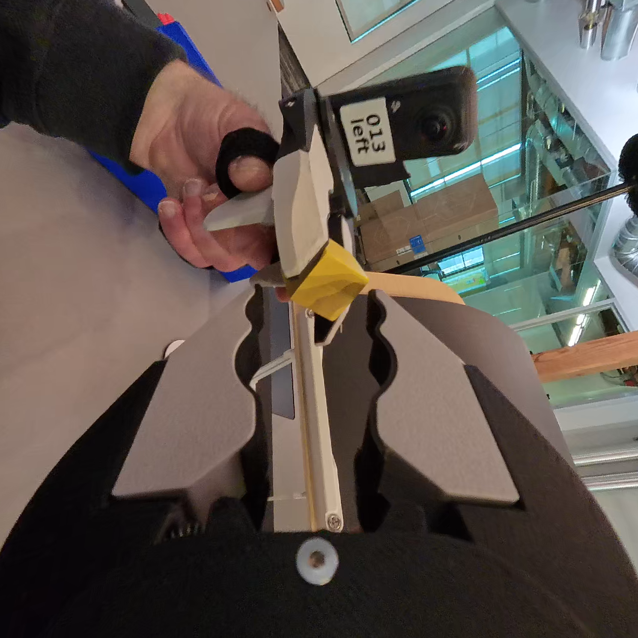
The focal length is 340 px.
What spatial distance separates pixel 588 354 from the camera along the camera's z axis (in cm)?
231.9

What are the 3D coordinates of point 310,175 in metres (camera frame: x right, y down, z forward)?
(-0.004, -0.058, 0.141)

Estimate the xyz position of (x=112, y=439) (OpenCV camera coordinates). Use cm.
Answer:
(-4.3, 2.5, 7.0)

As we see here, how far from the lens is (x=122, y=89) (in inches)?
8.11

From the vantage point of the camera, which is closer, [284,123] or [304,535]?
[304,535]

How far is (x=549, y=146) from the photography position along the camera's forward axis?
185.60 inches

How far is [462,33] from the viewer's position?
14.351 feet

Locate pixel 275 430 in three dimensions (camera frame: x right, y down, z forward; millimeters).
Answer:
(-70, 179, 547)

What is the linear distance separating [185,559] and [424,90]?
23.2 centimetres

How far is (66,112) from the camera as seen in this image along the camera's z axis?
0.203 metres

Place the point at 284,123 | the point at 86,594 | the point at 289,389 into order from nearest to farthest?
the point at 86,594
the point at 284,123
the point at 289,389

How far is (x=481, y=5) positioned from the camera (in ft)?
13.392

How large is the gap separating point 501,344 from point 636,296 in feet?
13.461

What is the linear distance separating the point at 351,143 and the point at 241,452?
0.223m

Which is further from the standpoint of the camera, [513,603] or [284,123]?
[284,123]

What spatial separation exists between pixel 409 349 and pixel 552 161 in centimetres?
595.8

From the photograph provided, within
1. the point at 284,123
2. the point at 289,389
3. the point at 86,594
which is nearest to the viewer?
the point at 86,594

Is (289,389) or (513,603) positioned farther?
(289,389)

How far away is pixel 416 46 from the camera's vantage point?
173.75 inches

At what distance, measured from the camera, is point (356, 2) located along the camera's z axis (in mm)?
4282

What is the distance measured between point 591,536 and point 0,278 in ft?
1.223

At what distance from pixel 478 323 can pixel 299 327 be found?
9.94 inches

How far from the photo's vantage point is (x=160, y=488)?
6.2cm
